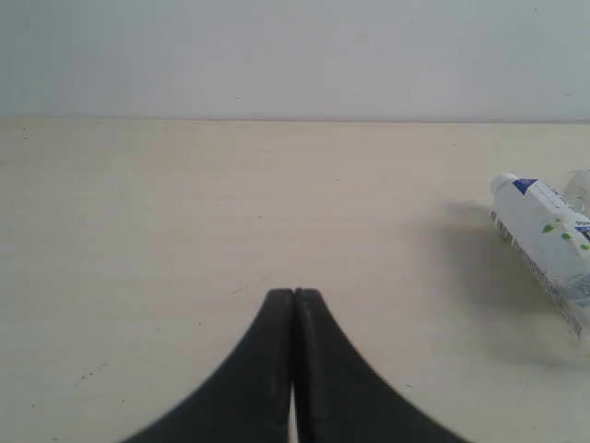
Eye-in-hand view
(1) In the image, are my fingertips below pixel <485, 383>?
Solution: no
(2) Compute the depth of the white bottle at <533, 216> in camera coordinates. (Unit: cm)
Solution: 39.2
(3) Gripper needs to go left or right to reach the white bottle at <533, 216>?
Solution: right
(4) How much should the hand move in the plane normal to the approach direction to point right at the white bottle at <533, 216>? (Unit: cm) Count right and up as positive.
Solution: 20.4, -7.8
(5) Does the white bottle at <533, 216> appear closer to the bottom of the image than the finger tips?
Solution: no
